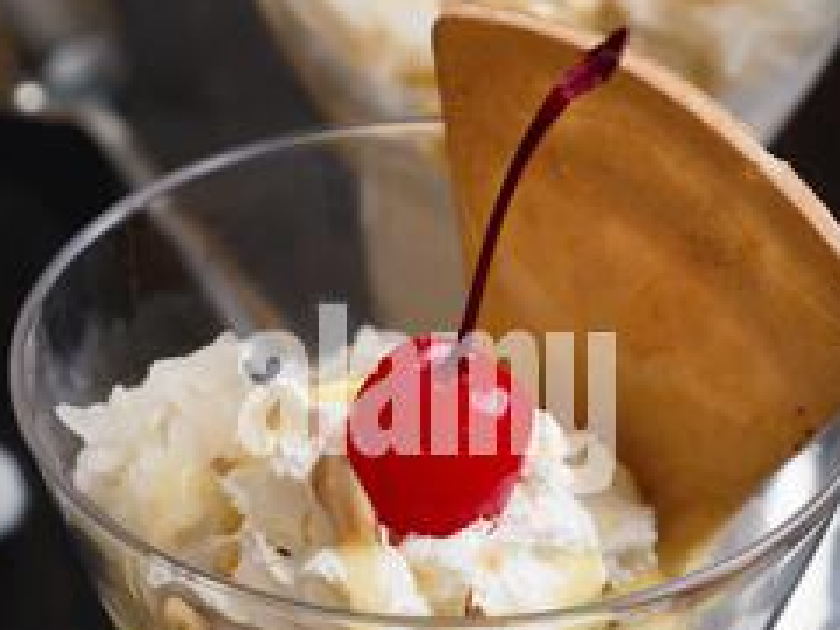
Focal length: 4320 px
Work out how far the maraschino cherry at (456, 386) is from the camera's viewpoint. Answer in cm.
42.6 centimetres
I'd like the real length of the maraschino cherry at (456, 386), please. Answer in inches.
2.2 inches
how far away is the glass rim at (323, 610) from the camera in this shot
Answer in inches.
16.3 inches
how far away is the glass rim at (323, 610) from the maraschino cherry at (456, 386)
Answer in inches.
1.1 inches
